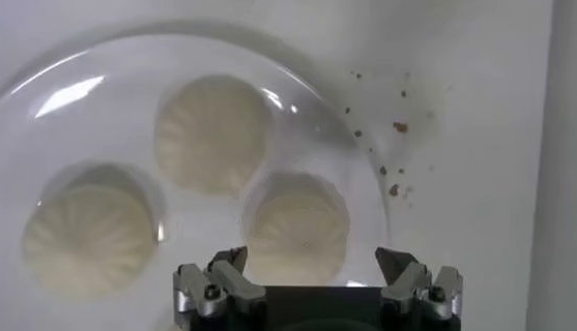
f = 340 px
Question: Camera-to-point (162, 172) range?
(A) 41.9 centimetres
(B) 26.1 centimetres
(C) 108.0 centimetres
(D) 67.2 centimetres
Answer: (B)

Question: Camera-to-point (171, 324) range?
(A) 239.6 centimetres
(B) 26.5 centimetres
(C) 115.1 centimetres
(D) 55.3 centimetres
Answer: (B)

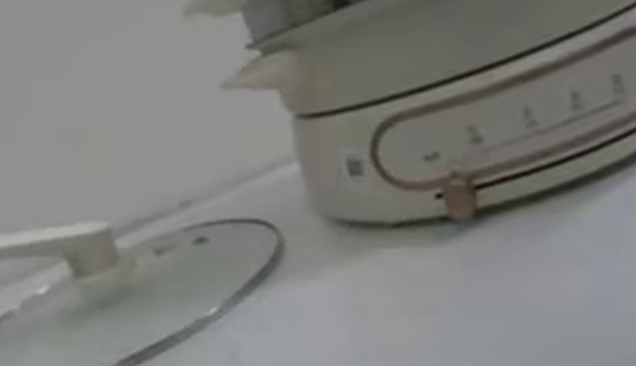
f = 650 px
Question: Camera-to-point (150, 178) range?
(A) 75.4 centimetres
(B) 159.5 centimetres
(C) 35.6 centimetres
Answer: (A)

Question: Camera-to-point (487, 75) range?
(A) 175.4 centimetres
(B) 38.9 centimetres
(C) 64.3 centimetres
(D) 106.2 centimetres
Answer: (B)

